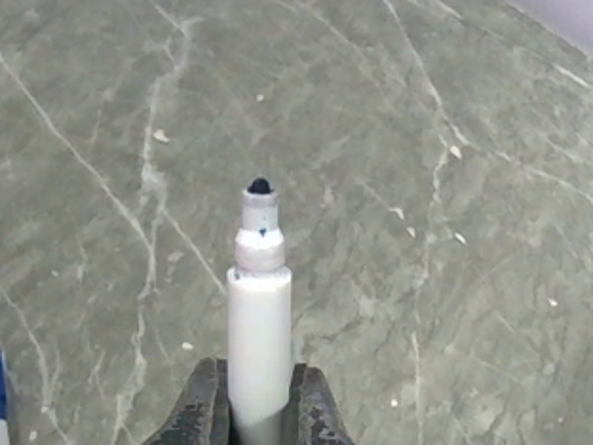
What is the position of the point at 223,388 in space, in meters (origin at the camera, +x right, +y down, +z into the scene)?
(-0.011, 0.025, 0.122)

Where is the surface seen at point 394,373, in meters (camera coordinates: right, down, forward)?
(0.051, 0.079, 0.425)

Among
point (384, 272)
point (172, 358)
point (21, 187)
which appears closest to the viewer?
point (172, 358)

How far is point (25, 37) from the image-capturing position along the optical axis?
20.00 inches

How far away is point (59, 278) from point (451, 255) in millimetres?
225

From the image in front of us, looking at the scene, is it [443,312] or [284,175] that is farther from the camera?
[284,175]

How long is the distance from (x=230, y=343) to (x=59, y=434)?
272 millimetres

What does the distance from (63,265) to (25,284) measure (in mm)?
22

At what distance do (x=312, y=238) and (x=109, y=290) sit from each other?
120 millimetres

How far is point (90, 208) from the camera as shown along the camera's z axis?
17.31 inches

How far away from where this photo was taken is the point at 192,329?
1.343ft

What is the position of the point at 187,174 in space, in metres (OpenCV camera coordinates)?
(-0.062, -0.027, 0.474)

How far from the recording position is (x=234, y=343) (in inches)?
4.48

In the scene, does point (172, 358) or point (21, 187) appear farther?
point (21, 187)

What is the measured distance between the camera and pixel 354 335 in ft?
1.422

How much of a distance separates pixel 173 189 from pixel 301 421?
0.365 metres

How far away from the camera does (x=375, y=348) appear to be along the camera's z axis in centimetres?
43.1

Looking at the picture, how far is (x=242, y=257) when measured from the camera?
0.109 meters

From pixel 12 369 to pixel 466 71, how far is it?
0.391 meters

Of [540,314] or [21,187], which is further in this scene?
[540,314]

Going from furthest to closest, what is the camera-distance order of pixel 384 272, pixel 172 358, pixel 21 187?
pixel 384 272, pixel 21 187, pixel 172 358

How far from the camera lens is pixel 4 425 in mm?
346

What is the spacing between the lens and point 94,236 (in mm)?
429
